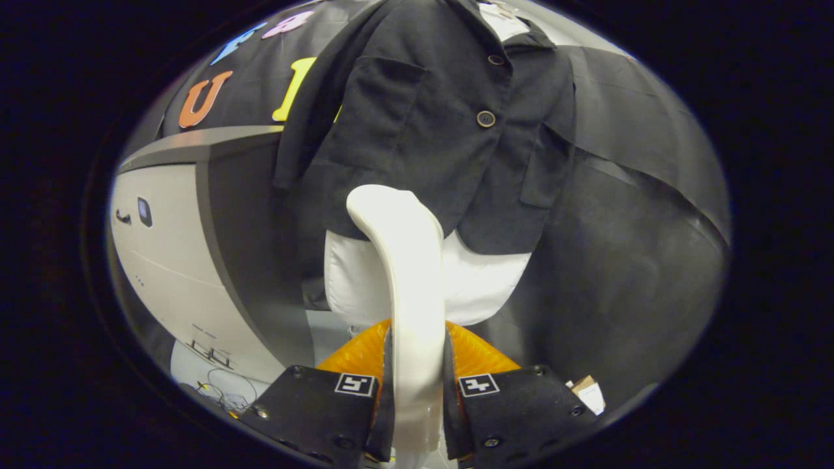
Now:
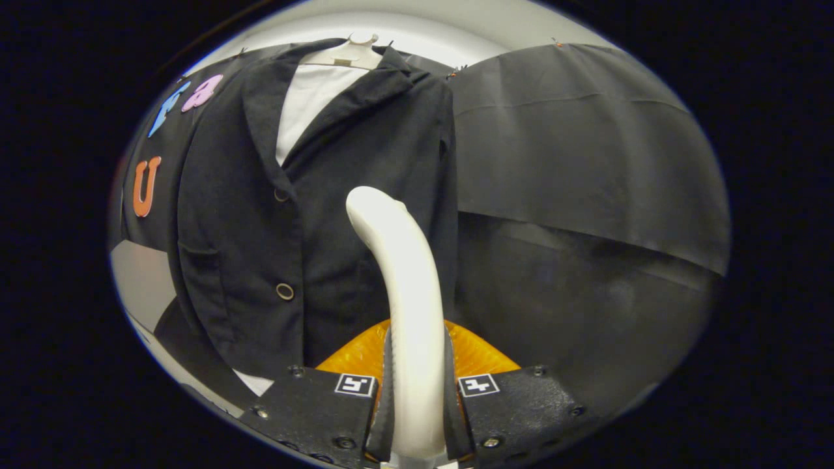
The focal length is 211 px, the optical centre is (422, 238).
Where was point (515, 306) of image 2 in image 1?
[592, 227]
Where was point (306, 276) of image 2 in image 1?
[504, 120]
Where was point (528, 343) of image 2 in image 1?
[598, 264]
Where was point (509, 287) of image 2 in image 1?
[590, 210]
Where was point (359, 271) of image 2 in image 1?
[539, 132]
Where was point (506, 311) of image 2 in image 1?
[584, 231]
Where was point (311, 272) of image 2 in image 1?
[508, 118]
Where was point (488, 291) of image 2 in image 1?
[570, 212]
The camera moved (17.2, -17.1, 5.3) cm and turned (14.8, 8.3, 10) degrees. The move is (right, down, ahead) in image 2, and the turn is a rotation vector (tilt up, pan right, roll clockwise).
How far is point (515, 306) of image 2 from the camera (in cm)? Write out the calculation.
Match in image 1: (592, 227)
Lens distortion: too large to triangulate
Depth ≈ 43.4 cm
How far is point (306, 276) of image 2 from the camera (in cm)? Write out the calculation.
Match in image 1: (504, 120)
Lens distortion: too large to triangulate
Depth ≈ 20.4 cm
